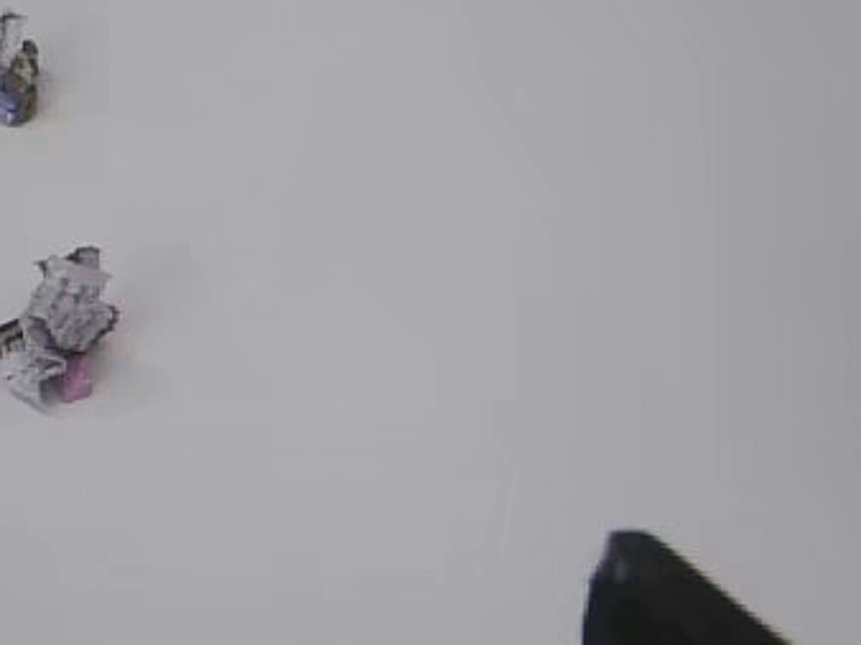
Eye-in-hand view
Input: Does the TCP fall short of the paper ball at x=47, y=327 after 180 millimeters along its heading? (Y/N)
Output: Y
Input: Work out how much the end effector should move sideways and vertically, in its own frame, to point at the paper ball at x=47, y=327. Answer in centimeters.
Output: left 6.3 centimeters / down 9.0 centimeters
